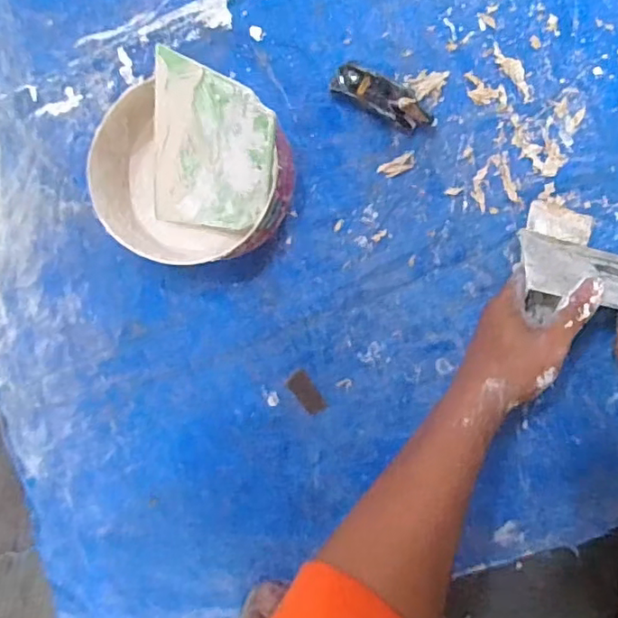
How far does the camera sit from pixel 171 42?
58.8cm

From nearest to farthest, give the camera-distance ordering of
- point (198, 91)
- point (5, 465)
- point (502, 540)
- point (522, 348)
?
1. point (522, 348)
2. point (198, 91)
3. point (502, 540)
4. point (5, 465)

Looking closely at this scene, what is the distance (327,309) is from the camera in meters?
0.590

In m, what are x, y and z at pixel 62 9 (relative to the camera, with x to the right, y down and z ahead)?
(-0.254, -0.312, 0.610)

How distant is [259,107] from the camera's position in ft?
1.637

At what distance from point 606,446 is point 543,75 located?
0.358 metres

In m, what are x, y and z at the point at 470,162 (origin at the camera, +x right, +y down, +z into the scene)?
(0.156, -0.142, 0.545)

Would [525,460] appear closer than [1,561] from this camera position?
Yes

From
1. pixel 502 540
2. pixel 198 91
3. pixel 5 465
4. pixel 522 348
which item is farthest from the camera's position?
pixel 5 465

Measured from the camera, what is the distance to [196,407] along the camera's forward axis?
2.072 ft

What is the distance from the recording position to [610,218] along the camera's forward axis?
521 mm

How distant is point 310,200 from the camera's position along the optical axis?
581mm

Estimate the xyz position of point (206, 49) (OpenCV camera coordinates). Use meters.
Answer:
(-0.104, -0.264, 0.585)

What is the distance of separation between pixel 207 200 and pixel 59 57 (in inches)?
8.88

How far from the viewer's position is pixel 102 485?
0.662m

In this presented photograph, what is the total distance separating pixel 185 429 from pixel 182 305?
12.7cm

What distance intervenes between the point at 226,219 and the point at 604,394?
1.294 ft

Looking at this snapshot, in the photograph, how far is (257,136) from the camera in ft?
1.680

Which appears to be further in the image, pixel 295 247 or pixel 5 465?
pixel 5 465

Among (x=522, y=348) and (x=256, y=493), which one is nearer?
(x=522, y=348)

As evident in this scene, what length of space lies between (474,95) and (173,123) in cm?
28.5

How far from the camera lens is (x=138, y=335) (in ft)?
2.057

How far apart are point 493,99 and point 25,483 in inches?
24.15
